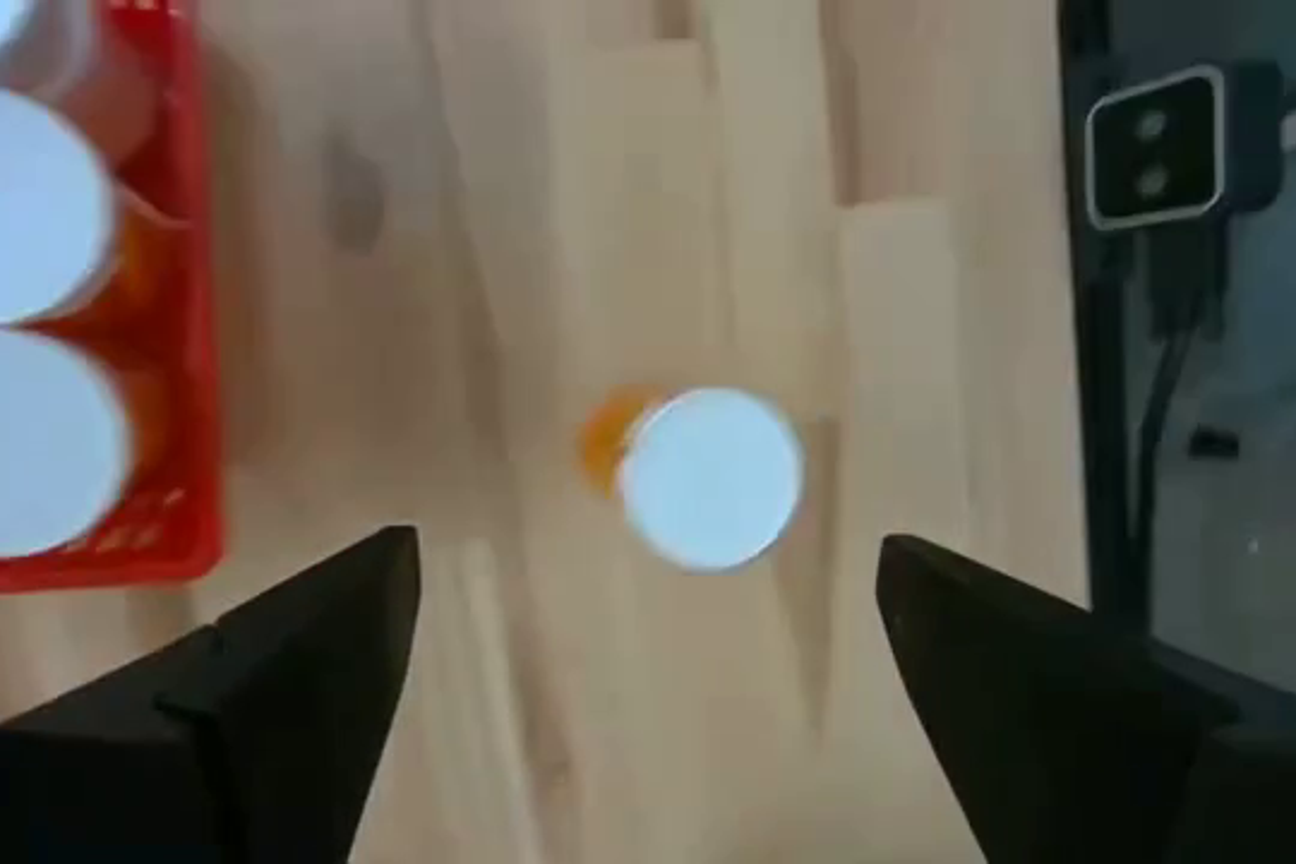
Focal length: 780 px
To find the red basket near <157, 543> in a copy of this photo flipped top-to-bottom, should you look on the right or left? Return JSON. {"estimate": "left"}
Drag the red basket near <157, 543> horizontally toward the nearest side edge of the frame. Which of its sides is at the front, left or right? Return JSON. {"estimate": "left"}
